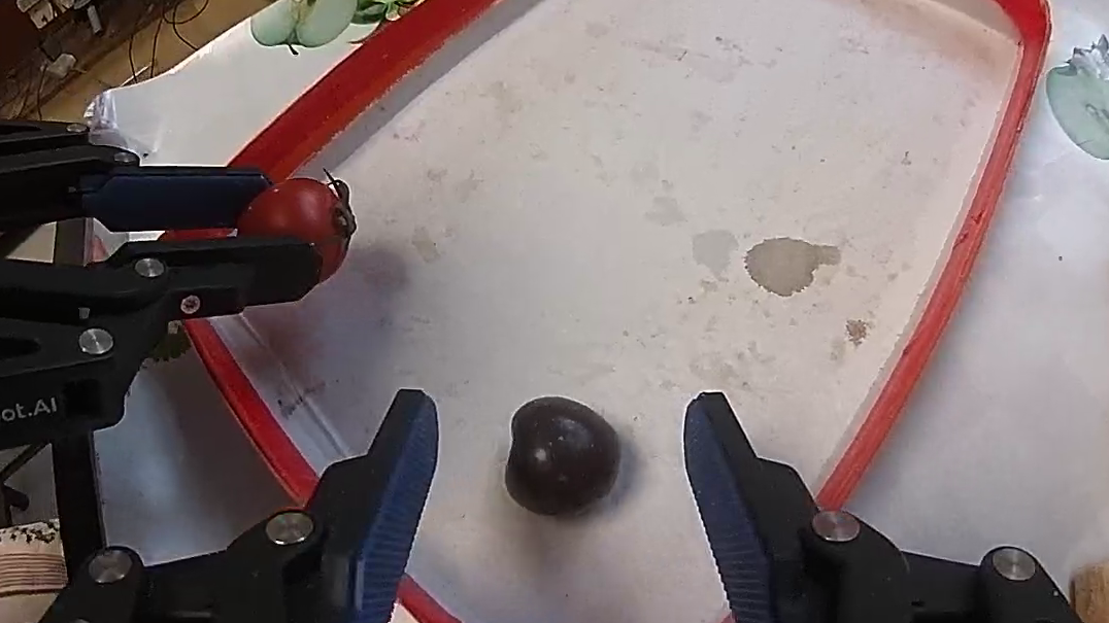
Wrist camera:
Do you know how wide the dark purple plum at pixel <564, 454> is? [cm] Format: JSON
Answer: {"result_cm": 2.5}
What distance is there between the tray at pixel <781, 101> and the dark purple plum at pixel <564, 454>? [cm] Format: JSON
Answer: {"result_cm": 14.6}
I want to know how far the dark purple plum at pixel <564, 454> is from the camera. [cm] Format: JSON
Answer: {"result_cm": 13.5}
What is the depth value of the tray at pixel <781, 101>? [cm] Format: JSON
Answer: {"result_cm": 21.2}
